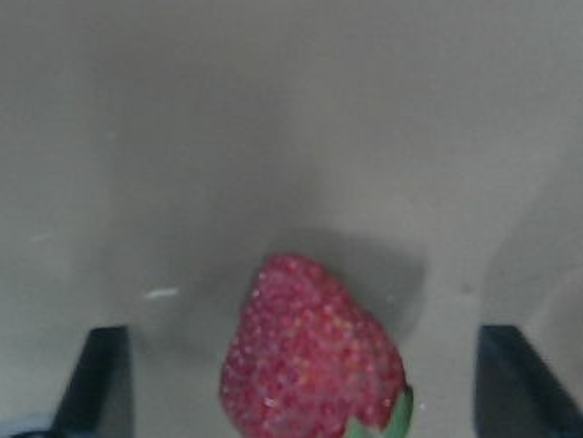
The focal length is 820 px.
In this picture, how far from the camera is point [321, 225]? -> 5.6 in
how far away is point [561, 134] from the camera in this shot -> 5.4 in
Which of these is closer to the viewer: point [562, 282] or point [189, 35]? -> point [189, 35]
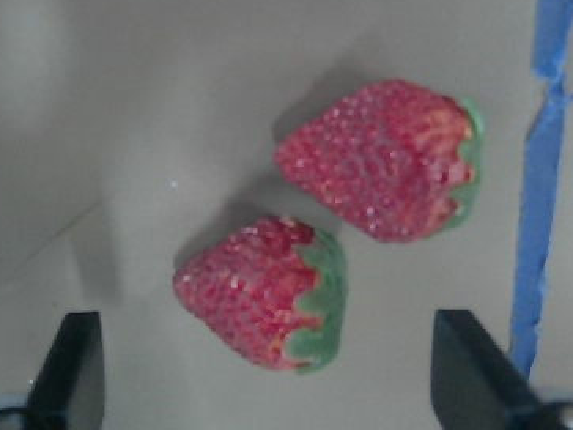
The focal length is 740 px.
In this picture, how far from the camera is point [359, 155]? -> 5.4 in
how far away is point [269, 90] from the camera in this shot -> 5.7 in
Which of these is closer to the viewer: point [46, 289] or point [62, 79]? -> point [62, 79]
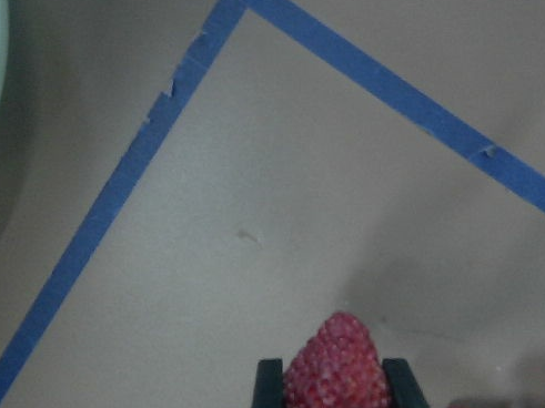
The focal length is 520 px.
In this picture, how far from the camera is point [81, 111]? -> 7.4 in
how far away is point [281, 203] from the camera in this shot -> 7.2 in
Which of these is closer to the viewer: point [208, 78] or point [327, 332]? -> point [327, 332]
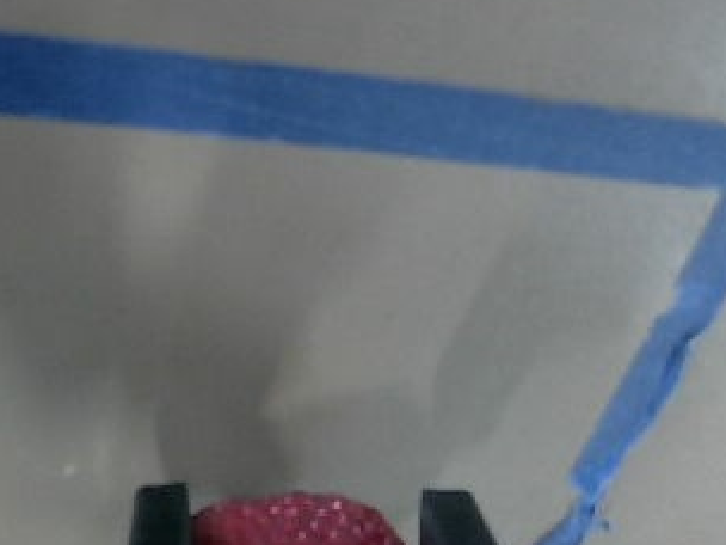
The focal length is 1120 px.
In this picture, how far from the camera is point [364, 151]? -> 5.4 in
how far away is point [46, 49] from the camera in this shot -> 4.6 in
